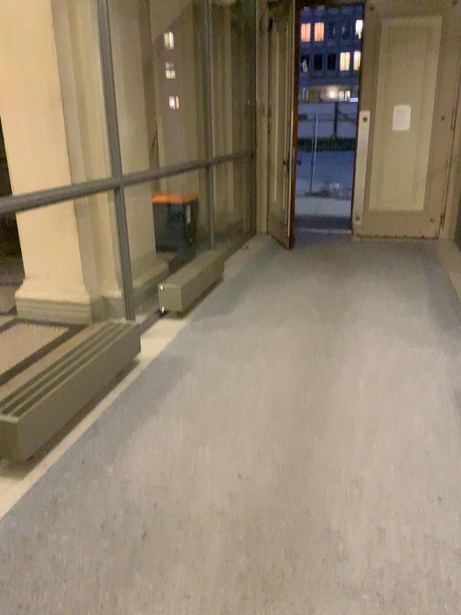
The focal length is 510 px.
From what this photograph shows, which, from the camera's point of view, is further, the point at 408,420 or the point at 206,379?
the point at 206,379

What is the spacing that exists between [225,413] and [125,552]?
105 centimetres

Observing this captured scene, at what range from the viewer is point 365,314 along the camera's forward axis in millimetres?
4309

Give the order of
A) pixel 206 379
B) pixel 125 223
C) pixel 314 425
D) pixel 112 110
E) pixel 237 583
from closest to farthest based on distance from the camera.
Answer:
pixel 237 583 < pixel 314 425 < pixel 206 379 < pixel 112 110 < pixel 125 223

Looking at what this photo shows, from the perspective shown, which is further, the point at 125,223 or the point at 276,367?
the point at 125,223

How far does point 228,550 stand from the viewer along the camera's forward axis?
1.91 meters

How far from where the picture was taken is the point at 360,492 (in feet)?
7.19

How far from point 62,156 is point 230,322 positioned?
6.01 ft

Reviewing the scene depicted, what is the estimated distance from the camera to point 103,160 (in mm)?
4012

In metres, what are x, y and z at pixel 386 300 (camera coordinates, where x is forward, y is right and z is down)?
(4.64, 1.43, 0.00)

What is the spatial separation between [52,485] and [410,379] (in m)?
2.15

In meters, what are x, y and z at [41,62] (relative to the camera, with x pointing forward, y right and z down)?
(3.64, -1.35, -1.70)

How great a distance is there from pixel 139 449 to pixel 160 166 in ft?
9.94

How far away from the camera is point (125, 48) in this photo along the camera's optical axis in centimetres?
415

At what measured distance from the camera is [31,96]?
374 centimetres

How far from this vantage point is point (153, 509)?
2.12 m

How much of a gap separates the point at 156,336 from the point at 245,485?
1.82m

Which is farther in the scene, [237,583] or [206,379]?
[206,379]

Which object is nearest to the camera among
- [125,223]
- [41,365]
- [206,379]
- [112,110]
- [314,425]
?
[314,425]

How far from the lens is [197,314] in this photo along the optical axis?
14.4ft

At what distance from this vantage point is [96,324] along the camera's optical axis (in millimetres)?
4172

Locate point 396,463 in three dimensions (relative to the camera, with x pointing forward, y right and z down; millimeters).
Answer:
(2377, 778, 760)

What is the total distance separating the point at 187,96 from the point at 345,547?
4.28 meters
